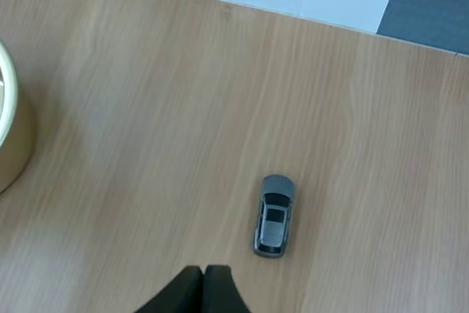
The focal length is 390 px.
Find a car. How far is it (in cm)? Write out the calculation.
Position in the image: (278, 189)
Opposite edges: (268, 256), (280, 174)
Size in the image = sqrt((280 - 268)**2 + (256 - 174)**2) = 83 px
True size ~ 6.7 cm
Depth = focal length * true size / size in the image = 390 * 6.7 / 83 = 31.5 cm
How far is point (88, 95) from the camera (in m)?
0.357
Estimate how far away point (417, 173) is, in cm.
33.8
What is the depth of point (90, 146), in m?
0.344
